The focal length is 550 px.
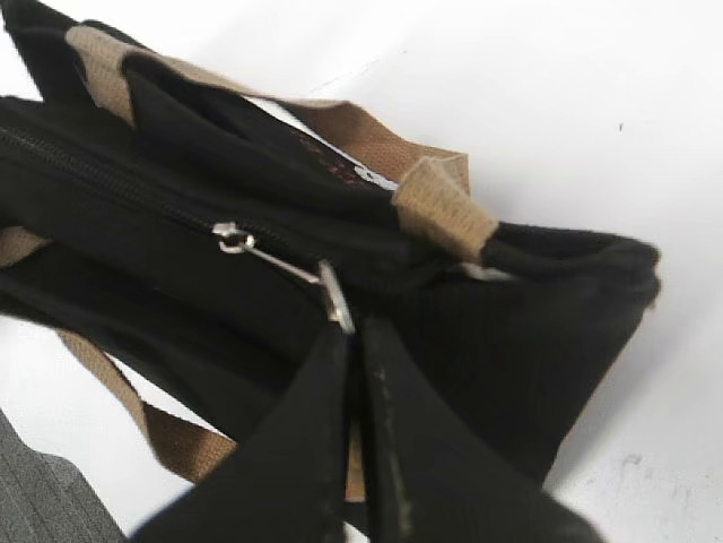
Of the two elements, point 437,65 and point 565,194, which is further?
point 437,65

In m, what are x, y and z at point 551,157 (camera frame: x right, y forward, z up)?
(0.099, 0.295, 0.049)

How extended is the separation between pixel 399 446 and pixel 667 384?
0.725 feet

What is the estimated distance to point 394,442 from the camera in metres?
0.075

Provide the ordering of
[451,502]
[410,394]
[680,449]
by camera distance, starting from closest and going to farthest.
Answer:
[451,502]
[410,394]
[680,449]

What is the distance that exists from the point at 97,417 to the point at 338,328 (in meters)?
0.357

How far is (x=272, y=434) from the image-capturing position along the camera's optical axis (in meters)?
0.077

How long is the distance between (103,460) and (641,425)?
1.124 feet

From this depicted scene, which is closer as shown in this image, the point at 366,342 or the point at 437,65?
the point at 366,342

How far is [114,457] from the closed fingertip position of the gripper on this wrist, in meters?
0.337

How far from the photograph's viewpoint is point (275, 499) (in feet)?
0.202

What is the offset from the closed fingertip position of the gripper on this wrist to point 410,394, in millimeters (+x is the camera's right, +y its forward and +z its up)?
(8, -34, 3)

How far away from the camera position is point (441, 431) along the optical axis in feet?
0.255

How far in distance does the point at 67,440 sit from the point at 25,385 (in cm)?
6.4

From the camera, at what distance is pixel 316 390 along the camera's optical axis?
0.290 ft

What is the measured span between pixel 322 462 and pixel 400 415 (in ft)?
0.052

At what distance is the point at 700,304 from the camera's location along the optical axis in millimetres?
252

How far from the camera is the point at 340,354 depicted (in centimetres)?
10.0

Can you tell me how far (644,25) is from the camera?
28.6cm

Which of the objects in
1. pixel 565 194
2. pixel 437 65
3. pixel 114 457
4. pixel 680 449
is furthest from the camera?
pixel 114 457

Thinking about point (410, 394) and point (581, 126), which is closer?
point (410, 394)

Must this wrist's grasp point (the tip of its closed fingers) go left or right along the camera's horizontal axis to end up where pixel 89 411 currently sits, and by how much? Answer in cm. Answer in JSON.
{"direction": "left", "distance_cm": 19.7}

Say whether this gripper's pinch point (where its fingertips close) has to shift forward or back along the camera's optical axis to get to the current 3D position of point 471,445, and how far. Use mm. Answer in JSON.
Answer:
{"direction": "back", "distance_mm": 46}

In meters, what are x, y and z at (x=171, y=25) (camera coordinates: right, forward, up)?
(-0.148, 0.428, 0.173)

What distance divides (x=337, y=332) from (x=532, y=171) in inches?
8.61

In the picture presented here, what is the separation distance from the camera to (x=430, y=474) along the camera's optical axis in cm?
6.7

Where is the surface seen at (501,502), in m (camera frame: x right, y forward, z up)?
(0.015, 0.061, -0.027)
